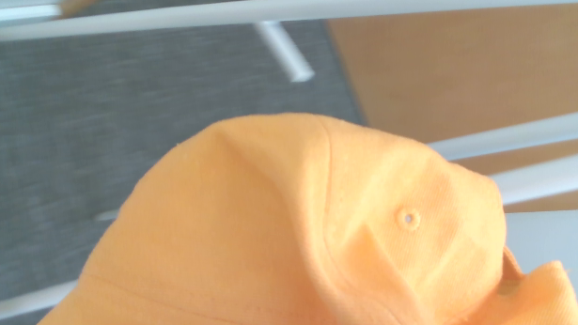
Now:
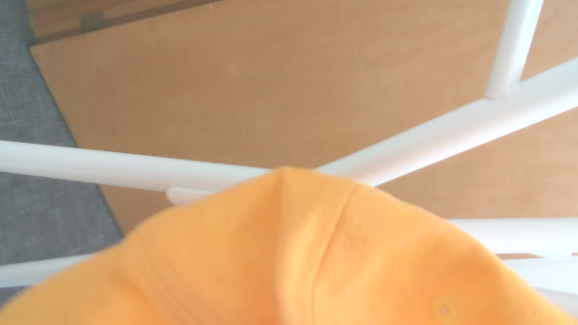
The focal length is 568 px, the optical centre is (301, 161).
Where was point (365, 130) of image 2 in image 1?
out of view
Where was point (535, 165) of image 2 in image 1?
out of view
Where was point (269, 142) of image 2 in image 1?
[554, 66]
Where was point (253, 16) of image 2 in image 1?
out of view
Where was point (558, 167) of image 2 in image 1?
out of view
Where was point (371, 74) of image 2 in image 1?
out of view
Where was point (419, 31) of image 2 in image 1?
out of view
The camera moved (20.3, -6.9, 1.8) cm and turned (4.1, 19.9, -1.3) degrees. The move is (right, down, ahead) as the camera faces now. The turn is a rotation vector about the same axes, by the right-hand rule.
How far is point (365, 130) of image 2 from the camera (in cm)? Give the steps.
Match in image 1: out of view, so can't triangulate
Depth ≈ 156.5 cm
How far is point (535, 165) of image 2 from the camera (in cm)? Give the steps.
Match in image 1: out of view, so can't triangulate
Depth ≈ 151.6 cm
